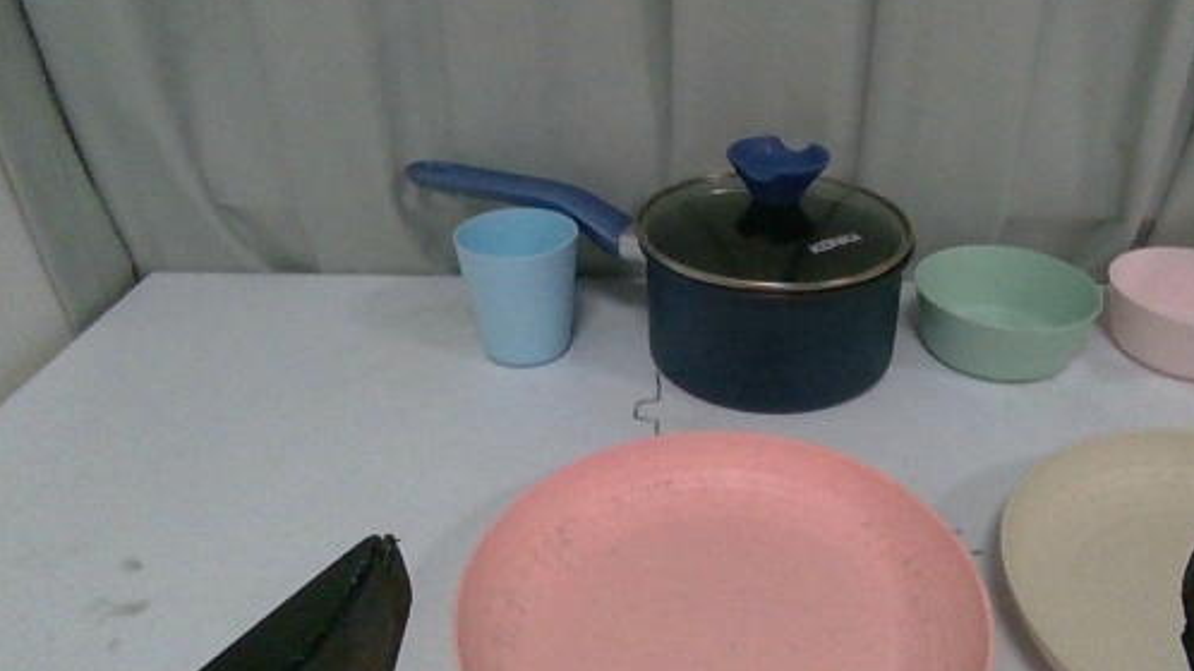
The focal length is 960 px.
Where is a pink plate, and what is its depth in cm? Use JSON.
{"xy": [722, 631], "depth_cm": 43.3}
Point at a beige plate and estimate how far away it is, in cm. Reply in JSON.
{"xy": [1106, 521], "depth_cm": 47.5}
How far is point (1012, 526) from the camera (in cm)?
44.5
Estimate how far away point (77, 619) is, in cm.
43.9
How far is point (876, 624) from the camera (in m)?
0.435
